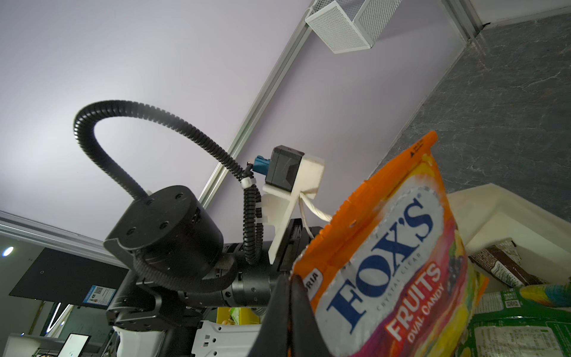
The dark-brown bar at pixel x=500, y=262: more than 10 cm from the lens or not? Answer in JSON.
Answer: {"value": true}
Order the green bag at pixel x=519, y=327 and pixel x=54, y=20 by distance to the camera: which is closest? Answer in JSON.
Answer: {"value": "green bag at pixel x=519, y=327"}
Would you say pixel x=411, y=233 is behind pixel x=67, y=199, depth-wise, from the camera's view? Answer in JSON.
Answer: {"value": false}
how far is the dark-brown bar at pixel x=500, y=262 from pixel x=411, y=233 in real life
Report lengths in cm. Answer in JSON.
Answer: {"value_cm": 25.6}
